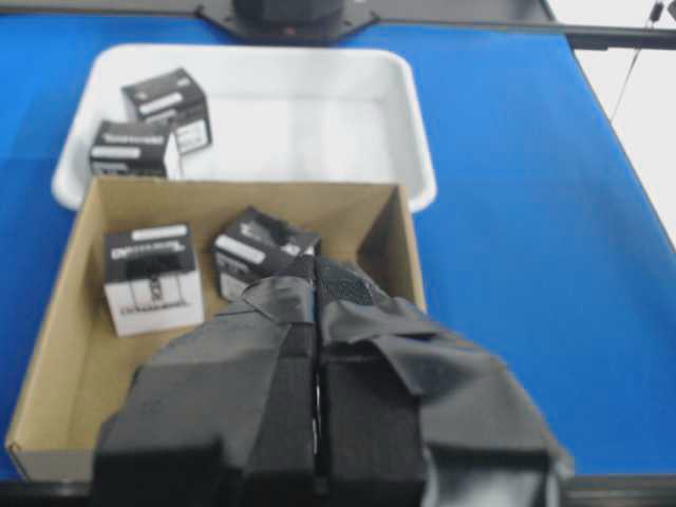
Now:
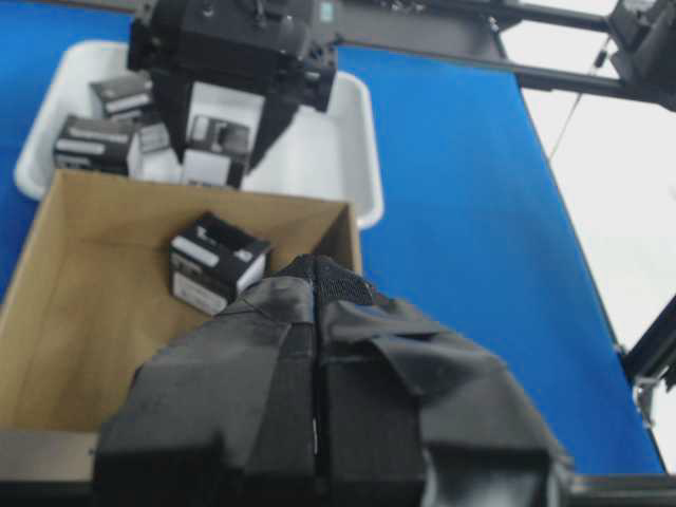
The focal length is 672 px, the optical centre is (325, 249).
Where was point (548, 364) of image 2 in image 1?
[631, 342]
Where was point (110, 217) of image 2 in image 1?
[151, 221]
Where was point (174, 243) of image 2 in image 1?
[218, 242]
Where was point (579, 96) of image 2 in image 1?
[637, 52]
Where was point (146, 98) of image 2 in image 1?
[179, 97]
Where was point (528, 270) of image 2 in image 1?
[600, 242]
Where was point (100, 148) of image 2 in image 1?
[136, 151]
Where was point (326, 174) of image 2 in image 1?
[373, 159]
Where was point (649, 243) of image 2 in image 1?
out of view
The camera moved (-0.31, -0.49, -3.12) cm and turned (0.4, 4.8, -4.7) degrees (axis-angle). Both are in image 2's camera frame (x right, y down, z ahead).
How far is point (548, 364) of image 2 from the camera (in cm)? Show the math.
Same point in image 1: (631, 342)
Lens distortion: small
With the camera's turn undone = (631, 342) rotated by (-0.4, -4.8, 4.7) degrees = (557, 365)
Shift in x = 557 - 548 = 9 px, too small to triangulate
Estimated depth ≈ 53.2 cm
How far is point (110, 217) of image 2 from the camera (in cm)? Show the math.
Same point in image 1: (151, 221)
Lens distortion: small
With the camera's turn undone = (151, 221) rotated by (-0.4, -4.8, 4.7) degrees = (92, 208)
Shift in x = 92 - 110 = -18 px
Pixels from centre = 92 - 325 = -233 px
Depth = (focal length · move right - pixels from centre · move ahead) / shift = (672 · (-0.31) - (-233) · (-3.12)) / (-18) = (-208.32 - 726.96) / (-18) = -935.28 / (-18) = 52.0 cm
